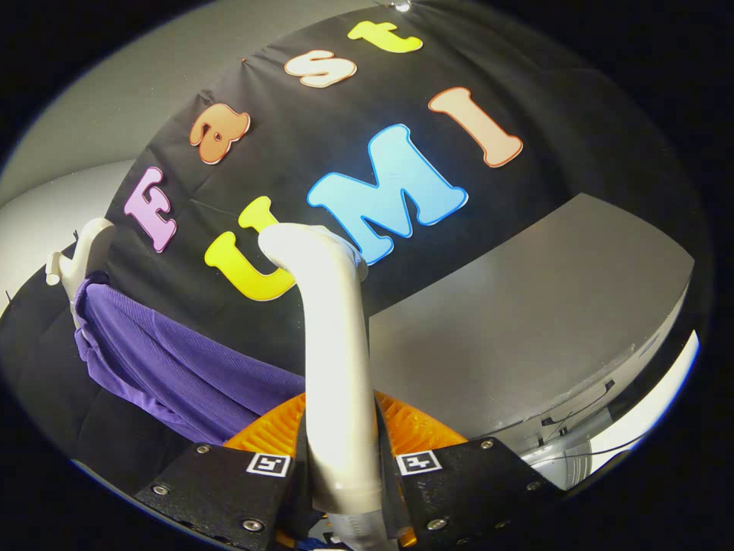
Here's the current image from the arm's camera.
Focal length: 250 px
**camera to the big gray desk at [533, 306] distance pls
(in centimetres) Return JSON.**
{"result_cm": 27.6}

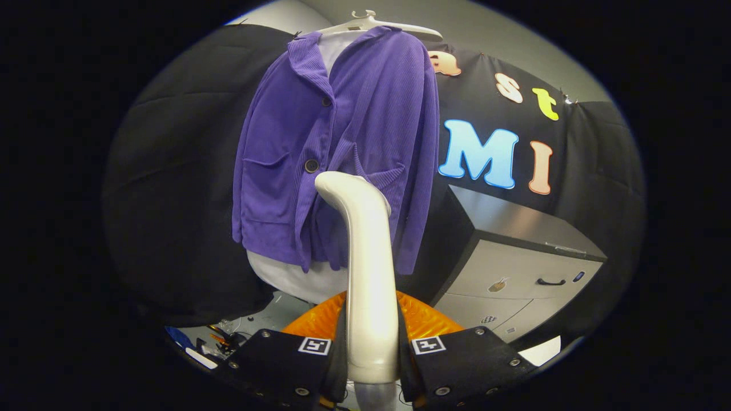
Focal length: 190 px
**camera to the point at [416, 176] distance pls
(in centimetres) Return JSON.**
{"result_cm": 28.6}

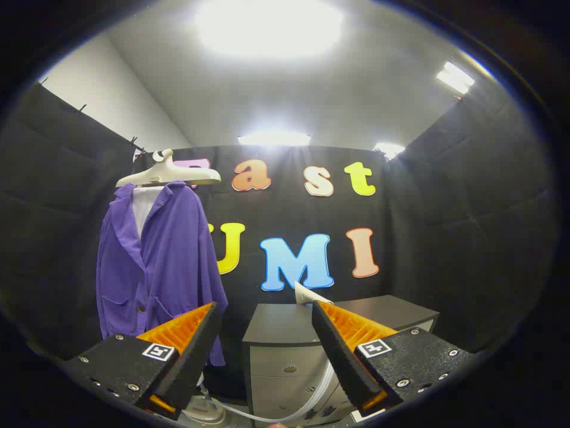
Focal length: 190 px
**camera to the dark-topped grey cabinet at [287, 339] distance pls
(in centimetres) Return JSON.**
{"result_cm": 35.2}

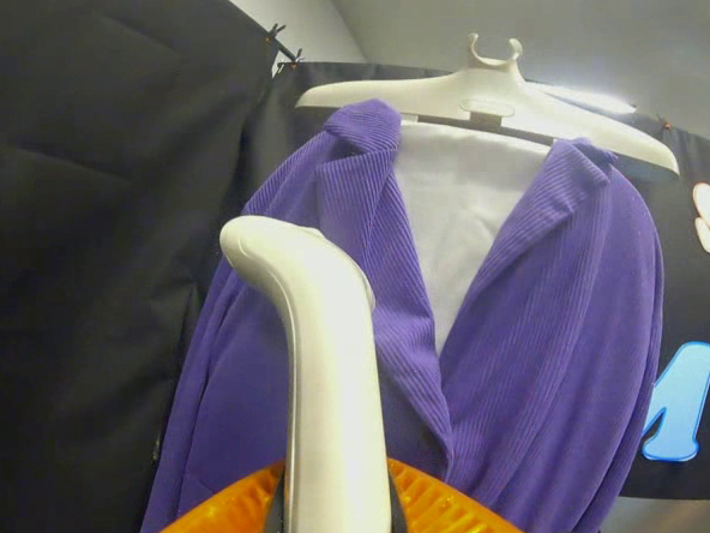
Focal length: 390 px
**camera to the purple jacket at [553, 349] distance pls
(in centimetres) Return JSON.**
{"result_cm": 22.0}

